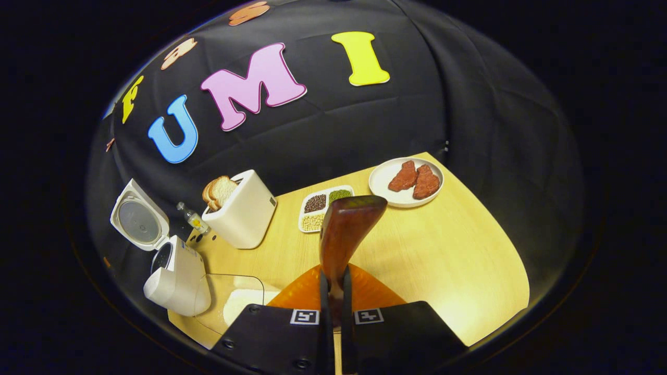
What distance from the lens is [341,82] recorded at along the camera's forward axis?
17.88 inches

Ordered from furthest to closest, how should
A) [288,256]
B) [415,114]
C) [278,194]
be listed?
1. [278,194]
2. [415,114]
3. [288,256]

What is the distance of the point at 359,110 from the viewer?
0.525 meters

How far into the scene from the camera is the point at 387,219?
1.102 feet

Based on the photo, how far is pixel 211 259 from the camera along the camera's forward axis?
0.418m

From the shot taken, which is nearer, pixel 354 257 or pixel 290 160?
pixel 354 257

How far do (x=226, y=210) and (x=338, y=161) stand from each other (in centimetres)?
44.5

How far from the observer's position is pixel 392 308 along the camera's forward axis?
64 millimetres

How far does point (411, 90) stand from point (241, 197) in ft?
2.349

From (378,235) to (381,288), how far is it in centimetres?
22.8

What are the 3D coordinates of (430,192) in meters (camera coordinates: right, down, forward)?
(0.209, 0.005, 0.323)

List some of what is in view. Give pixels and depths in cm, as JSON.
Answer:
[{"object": "rice tub", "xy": [234, 302], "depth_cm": 24.5}, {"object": "table", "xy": [443, 249], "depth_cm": 22.7}, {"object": "spoon", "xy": [346, 228], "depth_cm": 8.6}]

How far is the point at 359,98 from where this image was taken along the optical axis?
49.8cm

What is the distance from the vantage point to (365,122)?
55.5cm

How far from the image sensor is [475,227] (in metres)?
0.225

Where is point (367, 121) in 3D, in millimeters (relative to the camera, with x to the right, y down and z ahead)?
(119, -287, 554)

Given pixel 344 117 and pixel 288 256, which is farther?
pixel 344 117

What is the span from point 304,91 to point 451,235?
60.6cm
